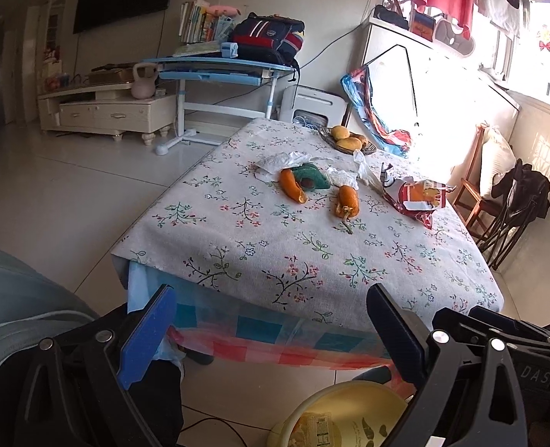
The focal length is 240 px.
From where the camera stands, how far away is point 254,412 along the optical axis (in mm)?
408

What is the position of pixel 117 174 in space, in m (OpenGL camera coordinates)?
(-0.827, 0.256, -1.037)

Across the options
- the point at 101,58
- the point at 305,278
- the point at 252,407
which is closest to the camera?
the point at 305,278

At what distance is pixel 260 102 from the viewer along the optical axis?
1.377m

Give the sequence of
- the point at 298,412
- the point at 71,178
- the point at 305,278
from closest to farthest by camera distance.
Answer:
the point at 305,278
the point at 298,412
the point at 71,178

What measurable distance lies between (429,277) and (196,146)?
4.858 feet

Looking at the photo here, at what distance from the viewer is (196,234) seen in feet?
0.738

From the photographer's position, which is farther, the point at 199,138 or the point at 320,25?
the point at 199,138

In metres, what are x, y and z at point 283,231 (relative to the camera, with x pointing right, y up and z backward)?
(0.010, -0.008, -0.256)

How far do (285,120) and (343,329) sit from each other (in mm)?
1220

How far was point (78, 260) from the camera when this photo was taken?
60.4 cm

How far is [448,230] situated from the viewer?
328mm

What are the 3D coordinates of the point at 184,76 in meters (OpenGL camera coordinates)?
(-0.448, 0.732, -0.963)

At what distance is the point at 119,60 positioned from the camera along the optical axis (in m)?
1.279

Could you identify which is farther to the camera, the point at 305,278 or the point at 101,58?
the point at 101,58

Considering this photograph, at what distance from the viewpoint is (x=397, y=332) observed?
0.075 m

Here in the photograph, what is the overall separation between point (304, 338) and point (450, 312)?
8.06 inches

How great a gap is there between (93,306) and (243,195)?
1.929 ft

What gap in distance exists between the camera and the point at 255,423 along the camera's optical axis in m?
0.386

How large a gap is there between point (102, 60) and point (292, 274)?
2337 mm

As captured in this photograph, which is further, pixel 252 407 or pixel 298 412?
pixel 252 407

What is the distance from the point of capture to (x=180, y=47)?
1.005 m

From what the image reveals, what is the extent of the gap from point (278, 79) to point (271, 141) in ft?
3.123
